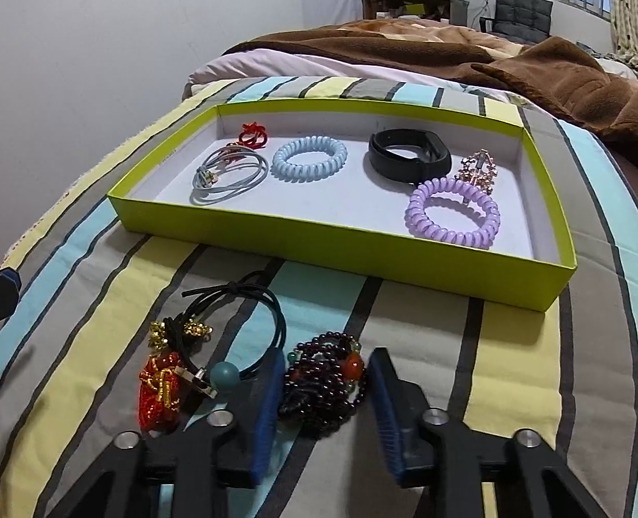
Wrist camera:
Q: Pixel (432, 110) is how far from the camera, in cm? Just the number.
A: 21.7
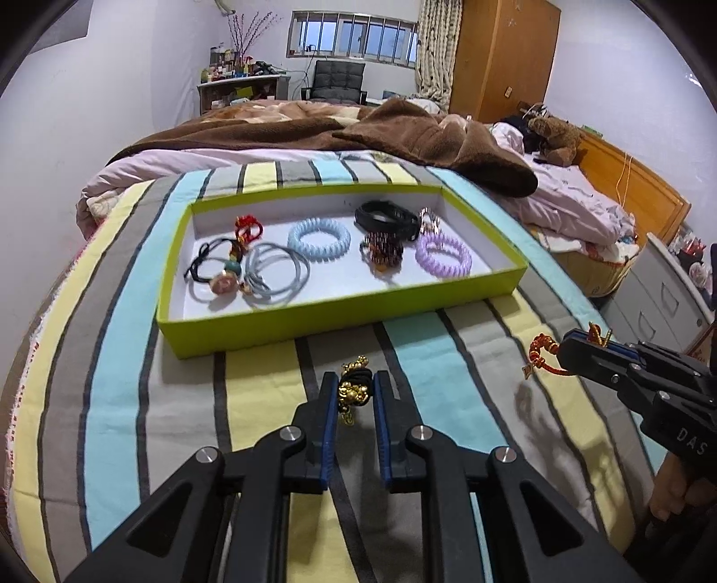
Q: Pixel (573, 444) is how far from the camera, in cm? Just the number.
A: 12.7
